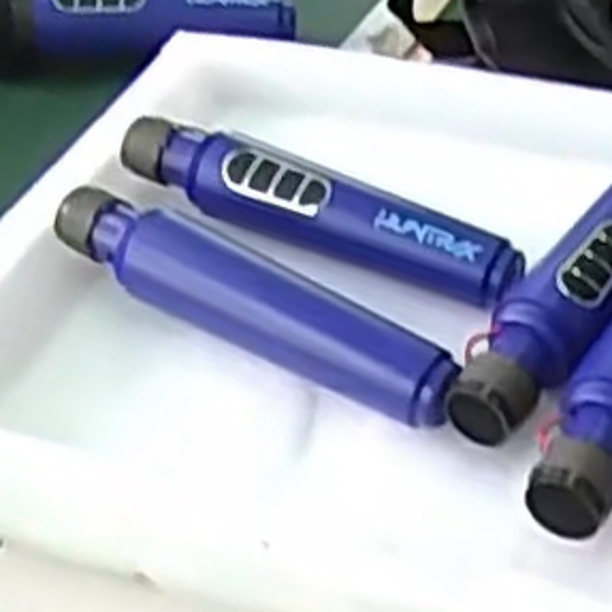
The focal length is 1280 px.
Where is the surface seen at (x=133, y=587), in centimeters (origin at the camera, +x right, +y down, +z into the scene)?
(-6.1, 9.9, 46.1)

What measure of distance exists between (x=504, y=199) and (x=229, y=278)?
0.588ft

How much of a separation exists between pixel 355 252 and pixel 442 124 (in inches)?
4.64

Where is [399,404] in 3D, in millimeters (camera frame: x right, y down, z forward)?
(35, 36, 472)

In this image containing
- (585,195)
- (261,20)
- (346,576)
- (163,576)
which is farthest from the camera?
(261,20)

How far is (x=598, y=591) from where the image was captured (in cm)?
40.6

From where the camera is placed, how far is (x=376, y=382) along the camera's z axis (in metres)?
0.48

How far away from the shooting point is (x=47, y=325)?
53.3cm

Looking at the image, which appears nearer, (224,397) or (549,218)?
(224,397)

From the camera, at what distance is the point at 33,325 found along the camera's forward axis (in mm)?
532

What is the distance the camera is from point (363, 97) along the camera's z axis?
62.9cm

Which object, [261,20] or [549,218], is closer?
[549,218]

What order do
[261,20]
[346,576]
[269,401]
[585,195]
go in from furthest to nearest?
[261,20] > [585,195] > [269,401] > [346,576]

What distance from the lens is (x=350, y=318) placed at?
49.2cm

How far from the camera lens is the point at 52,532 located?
469 mm

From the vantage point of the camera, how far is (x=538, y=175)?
0.61 meters

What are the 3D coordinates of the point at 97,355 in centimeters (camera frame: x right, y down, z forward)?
(-8.4, 2.0, 52.7)

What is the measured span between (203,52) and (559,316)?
26.5cm

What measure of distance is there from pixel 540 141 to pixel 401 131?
0.07m

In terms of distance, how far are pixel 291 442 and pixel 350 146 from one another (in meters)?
0.21

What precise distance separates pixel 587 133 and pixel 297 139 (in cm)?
15.1

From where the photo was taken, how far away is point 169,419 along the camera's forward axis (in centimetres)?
49.8

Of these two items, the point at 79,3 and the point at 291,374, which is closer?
the point at 291,374
